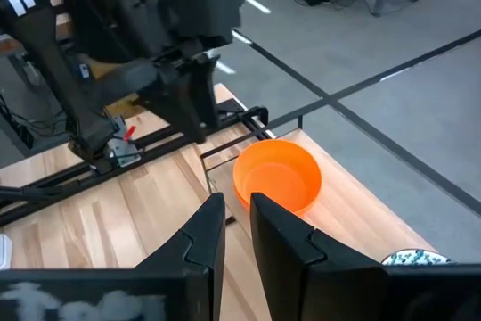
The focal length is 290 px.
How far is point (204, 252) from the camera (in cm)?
6.3
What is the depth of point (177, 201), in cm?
63.2
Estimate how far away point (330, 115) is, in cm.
211.8
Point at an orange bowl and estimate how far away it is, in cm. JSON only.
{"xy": [275, 168], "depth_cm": 44.5}
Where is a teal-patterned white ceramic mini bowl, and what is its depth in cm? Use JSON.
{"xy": [411, 257], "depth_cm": 31.7}
